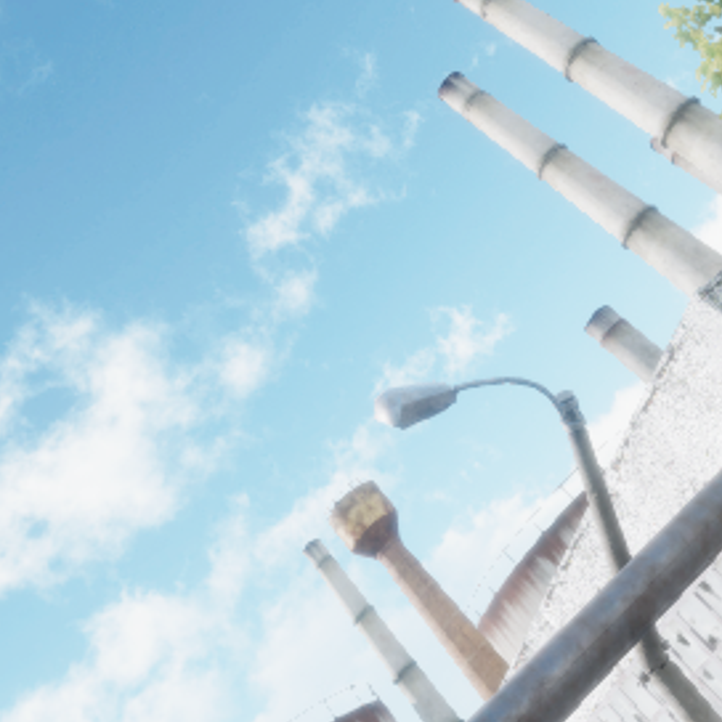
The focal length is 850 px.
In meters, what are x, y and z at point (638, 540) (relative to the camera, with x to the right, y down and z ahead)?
(6.73, 3.95, 21.43)

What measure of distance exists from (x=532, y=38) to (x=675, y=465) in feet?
95.1

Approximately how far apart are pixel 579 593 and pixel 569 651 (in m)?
16.2

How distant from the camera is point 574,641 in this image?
985 centimetres

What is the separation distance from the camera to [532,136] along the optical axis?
1801 inches

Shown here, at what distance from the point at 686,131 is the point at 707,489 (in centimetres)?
2999

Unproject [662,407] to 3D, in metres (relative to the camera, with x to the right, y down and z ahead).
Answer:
(6.36, 0.76, 18.07)

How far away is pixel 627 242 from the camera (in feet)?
142

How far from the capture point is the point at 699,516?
1069 centimetres

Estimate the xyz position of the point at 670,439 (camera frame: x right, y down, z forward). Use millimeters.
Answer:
(6604, 1424, 18426)

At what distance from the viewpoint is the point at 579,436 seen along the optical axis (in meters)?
10.9

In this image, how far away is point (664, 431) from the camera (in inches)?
725

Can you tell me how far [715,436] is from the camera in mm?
17251

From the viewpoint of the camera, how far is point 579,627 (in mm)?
9944

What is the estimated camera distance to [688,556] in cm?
1044
